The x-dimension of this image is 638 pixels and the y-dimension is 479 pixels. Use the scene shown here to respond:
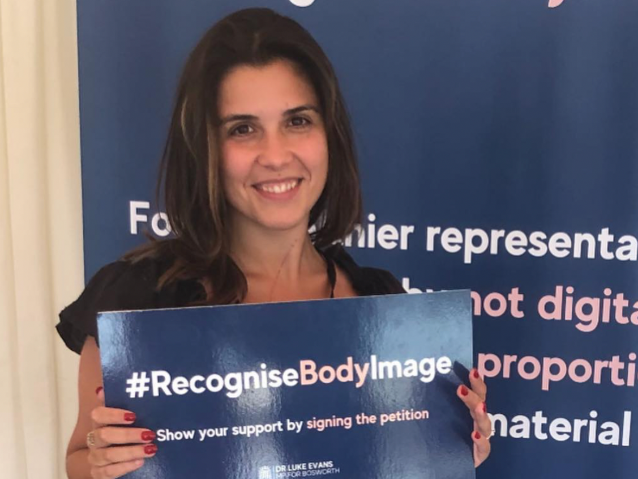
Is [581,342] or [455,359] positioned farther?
[581,342]

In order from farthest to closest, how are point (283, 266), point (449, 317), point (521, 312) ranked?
1. point (521, 312)
2. point (283, 266)
3. point (449, 317)

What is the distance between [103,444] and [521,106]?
99cm

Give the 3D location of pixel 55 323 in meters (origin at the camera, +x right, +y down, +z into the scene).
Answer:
(-0.65, 0.21, 1.63)

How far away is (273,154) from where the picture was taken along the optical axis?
3.40ft

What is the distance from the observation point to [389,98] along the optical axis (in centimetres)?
134

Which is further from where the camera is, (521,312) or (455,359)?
(521,312)

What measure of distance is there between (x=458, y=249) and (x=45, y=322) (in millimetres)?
1013

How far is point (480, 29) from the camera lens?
1.30 m

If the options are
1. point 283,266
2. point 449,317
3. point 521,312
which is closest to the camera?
point 449,317

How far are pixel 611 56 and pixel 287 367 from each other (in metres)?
0.89

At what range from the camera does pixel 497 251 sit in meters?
1.37

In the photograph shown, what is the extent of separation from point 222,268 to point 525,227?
0.65 meters

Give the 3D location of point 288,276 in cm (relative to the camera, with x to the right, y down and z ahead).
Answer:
(-5, 7, 118)

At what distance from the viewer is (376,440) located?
999mm

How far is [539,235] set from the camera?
134 cm

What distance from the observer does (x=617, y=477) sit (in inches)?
55.4

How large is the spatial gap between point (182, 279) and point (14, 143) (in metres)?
0.72

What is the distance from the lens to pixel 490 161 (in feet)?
4.39

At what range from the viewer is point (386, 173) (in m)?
1.37

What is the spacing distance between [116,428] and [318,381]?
11.7 inches

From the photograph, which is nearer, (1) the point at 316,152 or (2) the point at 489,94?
(1) the point at 316,152

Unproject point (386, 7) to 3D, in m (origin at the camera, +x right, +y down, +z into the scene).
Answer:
(0.14, -0.47, 1.32)
